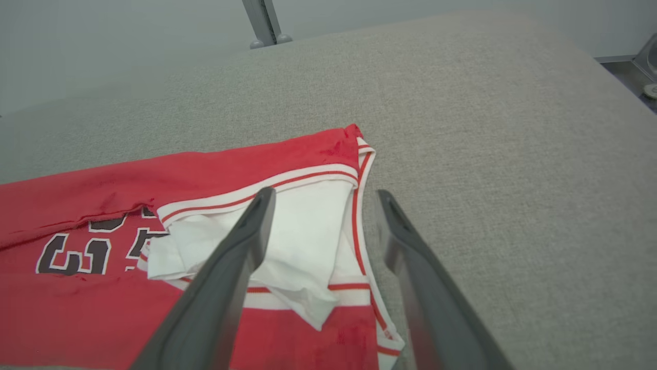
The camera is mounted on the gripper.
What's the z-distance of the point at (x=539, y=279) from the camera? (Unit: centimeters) about 15 cm
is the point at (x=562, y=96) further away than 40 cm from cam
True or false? false
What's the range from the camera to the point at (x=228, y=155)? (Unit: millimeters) about 220 mm
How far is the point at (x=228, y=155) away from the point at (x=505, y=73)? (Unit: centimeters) about 28 cm
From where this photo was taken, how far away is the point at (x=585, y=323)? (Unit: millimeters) about 134 mm
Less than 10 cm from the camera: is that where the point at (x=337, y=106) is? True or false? false
